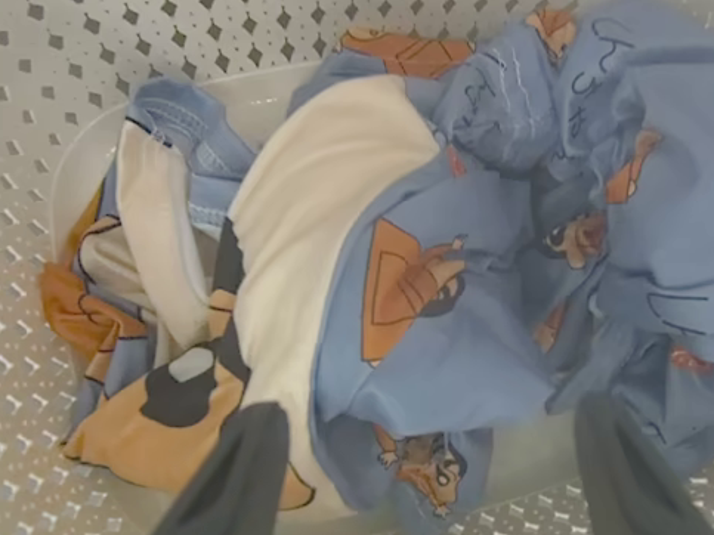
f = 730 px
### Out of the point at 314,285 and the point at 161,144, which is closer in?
point at 314,285

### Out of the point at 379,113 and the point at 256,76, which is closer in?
point at 379,113

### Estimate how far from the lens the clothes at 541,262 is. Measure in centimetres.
26.2

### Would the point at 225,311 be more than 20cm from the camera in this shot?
Yes.

